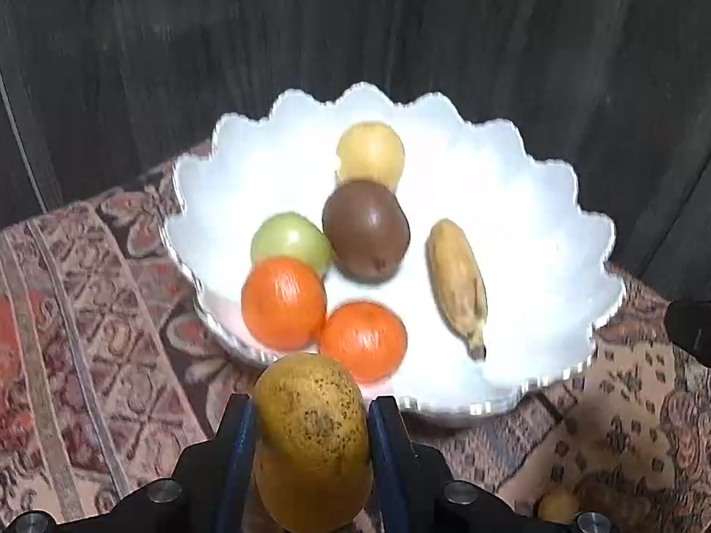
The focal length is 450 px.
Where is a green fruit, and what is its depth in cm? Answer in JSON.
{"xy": [290, 238], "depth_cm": 25.6}
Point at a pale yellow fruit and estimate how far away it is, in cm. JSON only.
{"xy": [372, 153], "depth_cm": 31.6}
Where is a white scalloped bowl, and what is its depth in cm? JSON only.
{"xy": [529, 205], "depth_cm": 31.0}
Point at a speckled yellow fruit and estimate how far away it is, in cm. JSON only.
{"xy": [312, 443], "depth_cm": 10.6}
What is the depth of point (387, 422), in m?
0.103
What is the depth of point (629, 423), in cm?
22.3
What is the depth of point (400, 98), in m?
0.543
